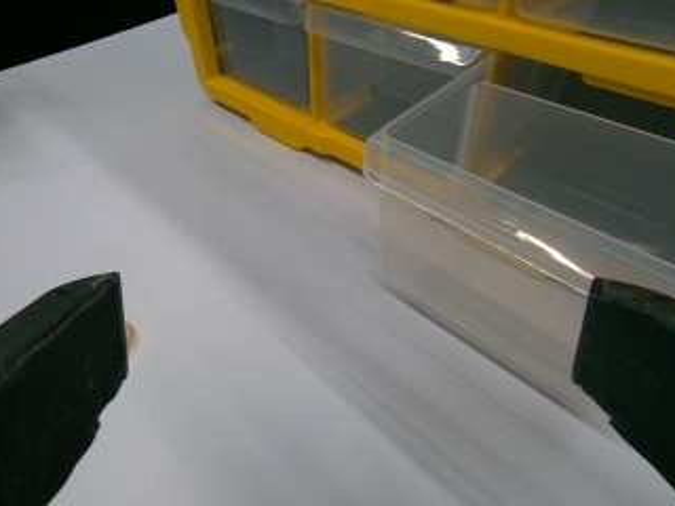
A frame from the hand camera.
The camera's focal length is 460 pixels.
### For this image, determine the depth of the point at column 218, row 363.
The scene depth at the point at column 218, row 363 is 22.1 centimetres.

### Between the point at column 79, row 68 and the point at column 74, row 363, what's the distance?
Between the point at column 79, row 68 and the point at column 74, row 363, the distance is 51.3 centimetres.

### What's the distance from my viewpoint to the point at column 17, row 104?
Along the camera's viewing axis, the point at column 17, row 104 is 41.7 centimetres out.

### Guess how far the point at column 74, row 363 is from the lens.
In camera coordinates, the point at column 74, row 363 has a depth of 6.9 centimetres.

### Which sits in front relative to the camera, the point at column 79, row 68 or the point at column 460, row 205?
Of the point at column 79, row 68 and the point at column 460, row 205, the shallower in depth is the point at column 460, row 205.

